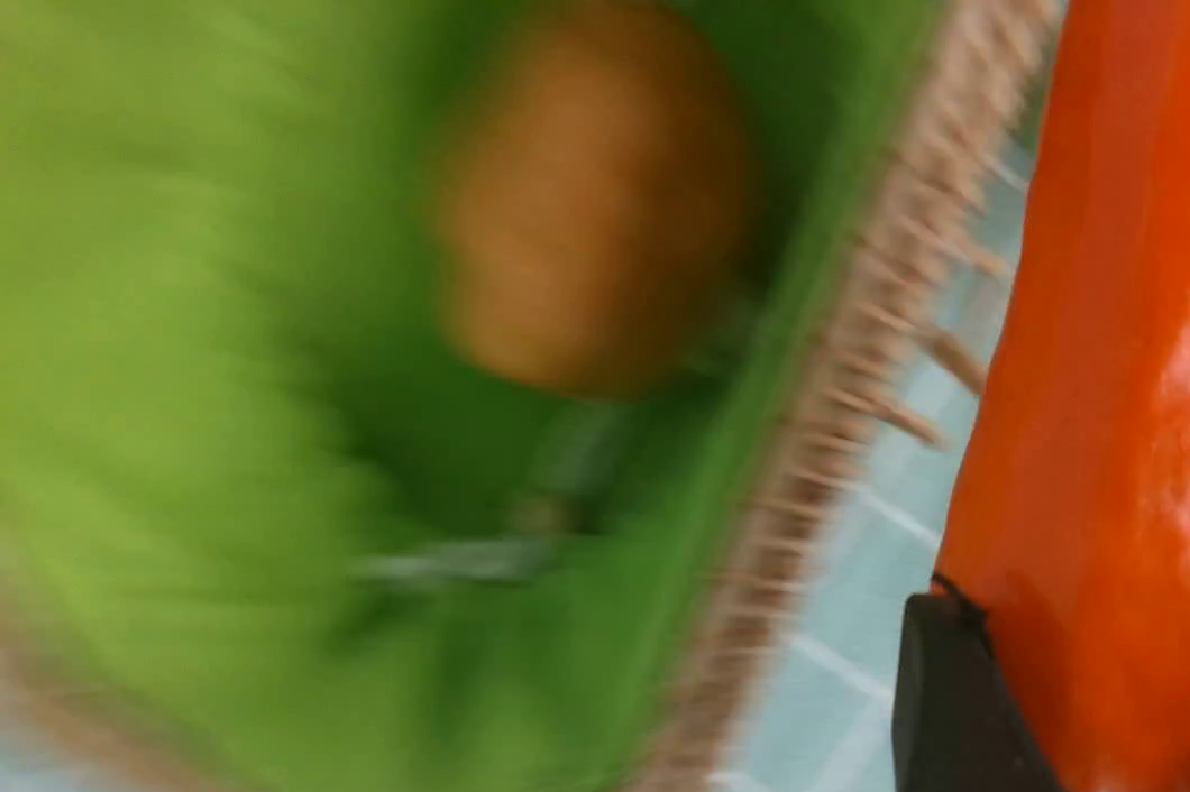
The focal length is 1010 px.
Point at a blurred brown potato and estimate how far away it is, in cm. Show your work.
Position in the image: (588, 201)
Edges: (459, 146), (741, 249)
Apparent size = √((741 − 459)² + (249 − 146)²) = 300 px
Physical size ≈ 7.1 cm
Distance = focal length × physical size ÷ apparent size = 1010 × 7.1 ÷ 300 = 23.9 cm
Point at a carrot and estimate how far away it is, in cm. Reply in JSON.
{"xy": [1134, 371], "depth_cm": 10.3}
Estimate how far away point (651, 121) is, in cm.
22.1
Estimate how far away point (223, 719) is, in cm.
20.2
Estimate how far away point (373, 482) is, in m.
0.263
